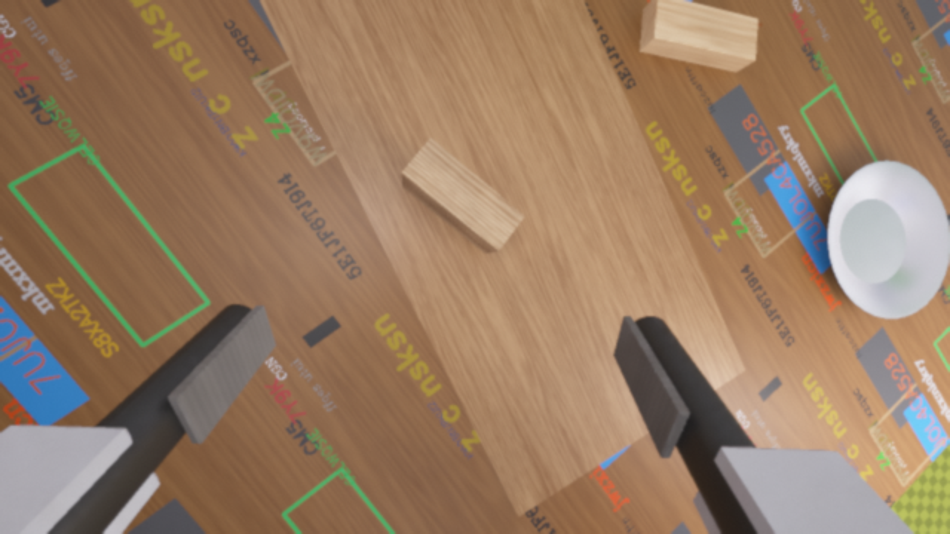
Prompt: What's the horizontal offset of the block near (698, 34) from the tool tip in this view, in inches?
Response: right: 7.7 inches

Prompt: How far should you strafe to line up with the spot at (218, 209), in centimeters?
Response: left: 17.6 centimeters

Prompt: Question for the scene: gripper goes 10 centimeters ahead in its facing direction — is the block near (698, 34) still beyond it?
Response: yes

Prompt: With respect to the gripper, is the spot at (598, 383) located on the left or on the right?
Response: right

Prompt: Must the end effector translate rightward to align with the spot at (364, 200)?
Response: no

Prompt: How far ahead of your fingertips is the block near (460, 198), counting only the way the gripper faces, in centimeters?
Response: 14.7 centimeters

